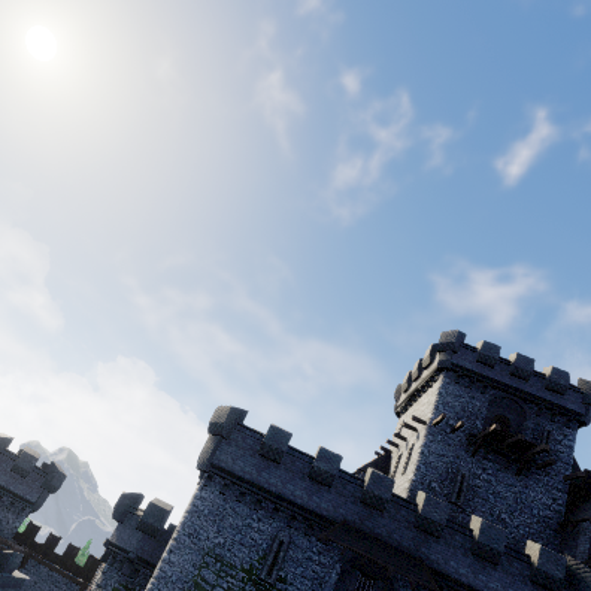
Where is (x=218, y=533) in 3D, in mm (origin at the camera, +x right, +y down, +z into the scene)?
(-4032, 12651, 23325)

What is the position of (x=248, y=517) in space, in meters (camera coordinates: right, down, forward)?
(-2.51, 11.99, 24.07)

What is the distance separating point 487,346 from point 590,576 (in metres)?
17.1

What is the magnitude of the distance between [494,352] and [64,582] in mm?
37506

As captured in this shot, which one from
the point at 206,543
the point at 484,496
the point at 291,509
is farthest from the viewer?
the point at 484,496

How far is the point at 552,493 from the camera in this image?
1316 inches

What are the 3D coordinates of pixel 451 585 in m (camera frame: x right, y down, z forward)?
(7.81, 14.77, 23.56)

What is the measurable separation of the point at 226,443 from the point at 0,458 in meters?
21.3

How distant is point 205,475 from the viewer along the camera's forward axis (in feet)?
82.4

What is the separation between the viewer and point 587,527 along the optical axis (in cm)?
3001

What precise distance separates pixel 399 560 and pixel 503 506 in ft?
40.4

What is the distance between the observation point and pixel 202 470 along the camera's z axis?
2513 centimetres

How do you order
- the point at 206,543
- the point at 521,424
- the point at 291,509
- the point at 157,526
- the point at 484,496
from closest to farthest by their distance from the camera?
the point at 206,543 → the point at 291,509 → the point at 157,526 → the point at 484,496 → the point at 521,424

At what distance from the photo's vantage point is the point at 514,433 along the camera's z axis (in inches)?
1407

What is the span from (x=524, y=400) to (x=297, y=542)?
71.5 ft

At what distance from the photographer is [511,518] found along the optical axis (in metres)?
31.9

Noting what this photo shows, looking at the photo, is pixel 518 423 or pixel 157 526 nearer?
pixel 157 526

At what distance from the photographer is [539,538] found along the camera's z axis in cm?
3150

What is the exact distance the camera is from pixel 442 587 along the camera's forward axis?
23.5m

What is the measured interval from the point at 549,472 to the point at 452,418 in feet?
23.1

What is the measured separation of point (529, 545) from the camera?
25786 mm

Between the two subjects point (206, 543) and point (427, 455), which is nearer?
point (206, 543)

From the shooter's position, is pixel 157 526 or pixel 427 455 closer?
pixel 157 526
